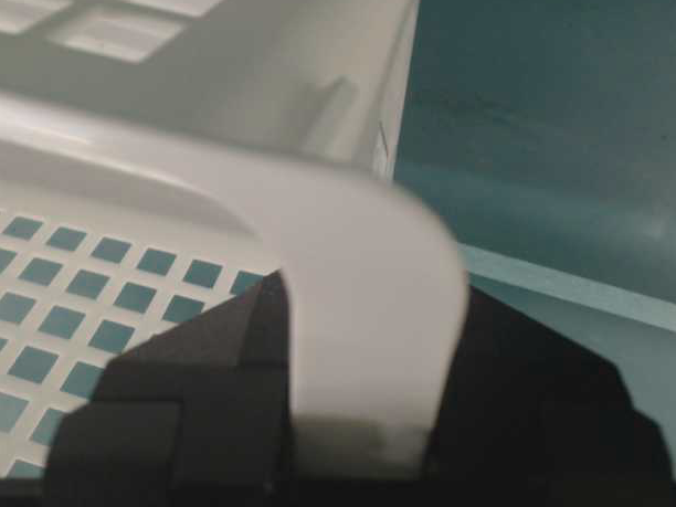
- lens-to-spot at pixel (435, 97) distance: 24.8 cm
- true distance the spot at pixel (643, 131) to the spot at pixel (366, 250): 19.4 cm
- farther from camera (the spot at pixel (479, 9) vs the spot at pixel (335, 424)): the spot at pixel (479, 9)
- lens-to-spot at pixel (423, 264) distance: 7.8 cm
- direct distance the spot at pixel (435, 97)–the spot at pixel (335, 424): 17.8 cm
